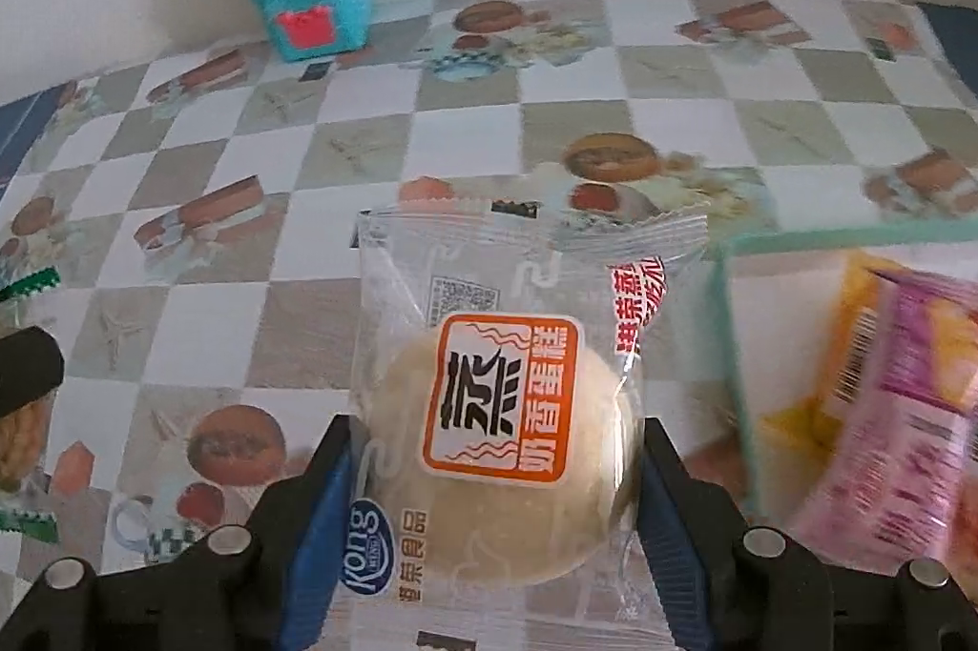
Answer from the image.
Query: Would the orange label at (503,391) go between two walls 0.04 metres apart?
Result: Yes.
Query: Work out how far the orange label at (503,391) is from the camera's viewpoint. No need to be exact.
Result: 10 centimetres.
